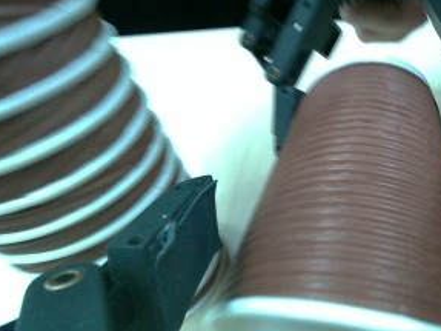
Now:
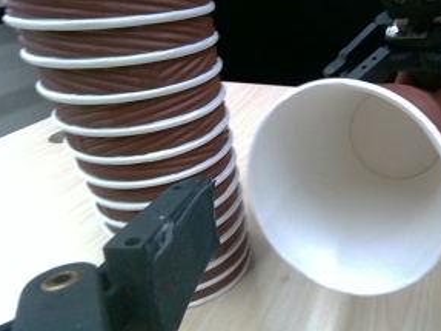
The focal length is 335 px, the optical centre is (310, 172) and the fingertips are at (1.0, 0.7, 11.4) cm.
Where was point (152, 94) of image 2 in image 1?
[22, 106]
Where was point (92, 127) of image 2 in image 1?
out of view
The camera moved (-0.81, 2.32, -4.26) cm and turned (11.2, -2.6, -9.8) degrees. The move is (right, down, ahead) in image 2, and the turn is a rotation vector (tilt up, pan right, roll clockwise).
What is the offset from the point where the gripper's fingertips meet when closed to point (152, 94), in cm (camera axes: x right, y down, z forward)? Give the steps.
Match in image 1: (22, 106)
Lens distortion: small
Without the rotation = (22, 106) rotated by (-11.2, 2.6, 9.8) degrees = (65, 130)
Shift in x = 65 − 152 = -87 px
Pixels from centre = 65 − 310 = -245 px
Depth = (focal length × move right − pixels from centre × move ahead) ÷ shift = (335 × (-0.81) − (-245) × (-4.26)) ÷ (-87) = (-271.35 − 1043.7) ÷ (-87) = -1315.05 ÷ (-87) = 15.1 cm
Right of the camera = (x − centre x) × depth ÷ focal length = (152 − 310) × 15.1 ÷ 335 = -7.1 cm
Down from the camera = (y − centre y) × depth ÷ focal length = (94 − 172) × 15.1 ÷ 335 = -3.5 cm
Offset = (right, down, depth) − fingertips = (-7.1, -3.5, 15.1) − (1.0, 0.7, 11.4) = (-8.1, -4.2, 3.7) cm
Is that point where the fingertips would close? no
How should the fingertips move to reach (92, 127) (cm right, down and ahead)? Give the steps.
Match in image 1: out of view, so can't triangulate
Depth by eye ≈ 15.1 cm
Right of the camera = (x − centre x) × depth ÷ focal length = (92 − 310) × 15.1 ÷ 335 = -9.8 cm
Down from the camera = (y − centre y) × depth ÷ focal length = (127 − 172) × 15.1 ÷ 335 = -2.0 cm
Offset = (right, down, depth) − fingertips = (-9.8, -2.0, 15.1) − (1.0, 0.7, 11.4) = (-10.8, -2.7, 3.7) cm
Is that point where the fingertips would close? no
